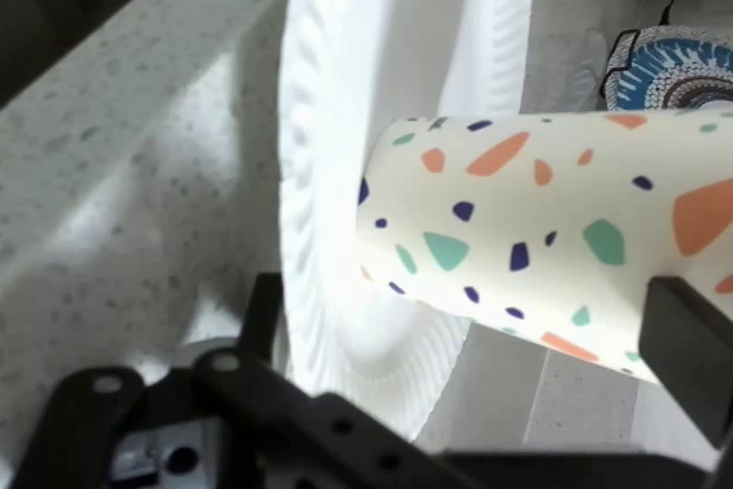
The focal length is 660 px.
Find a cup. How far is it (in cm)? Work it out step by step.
Pixel: (530, 213)
Endpoints: (577, 114), (591, 361)
Size in pixels = √((591 − 577)² + (361 − 114)²) = 247 px
True size ≈ 6.9 cm
Distance = focal length × true size / size in pixels = 660 × 6.9 / 247 = 18.4 cm
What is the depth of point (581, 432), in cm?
71.3
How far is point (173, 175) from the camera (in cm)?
12.4
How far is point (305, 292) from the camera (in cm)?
15.2
